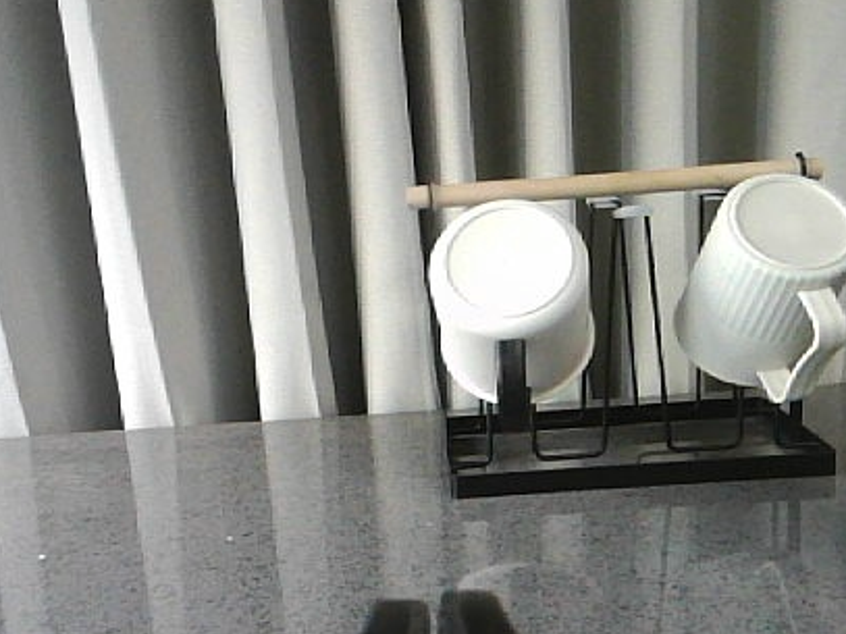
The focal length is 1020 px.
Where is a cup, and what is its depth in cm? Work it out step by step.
Pixel: (759, 319)
Endpoints: (735, 383), (819, 184)
Size in pixels = sqrt((819 - 735)^2 + (383 - 184)^2) = 216 px
True size ≈ 12.0 cm
Depth = focal length * true size / size in pixels = 1020 * 12.0 / 216 = 56.7 cm
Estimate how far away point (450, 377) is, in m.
0.793
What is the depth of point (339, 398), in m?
0.812
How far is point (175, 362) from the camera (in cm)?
78.1
